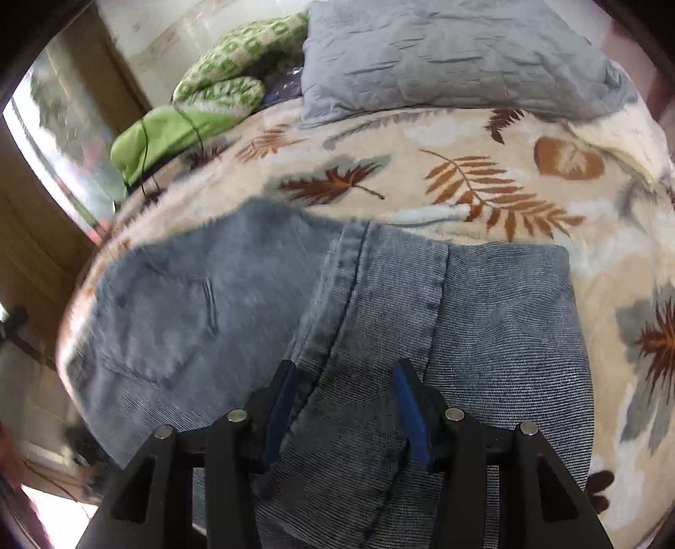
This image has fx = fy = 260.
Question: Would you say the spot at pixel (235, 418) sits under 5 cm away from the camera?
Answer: no

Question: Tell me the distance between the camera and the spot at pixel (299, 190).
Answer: 26.6 cm

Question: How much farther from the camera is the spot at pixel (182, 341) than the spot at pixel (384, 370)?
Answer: 4.3 cm

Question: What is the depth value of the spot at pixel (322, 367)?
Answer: 13.1 cm

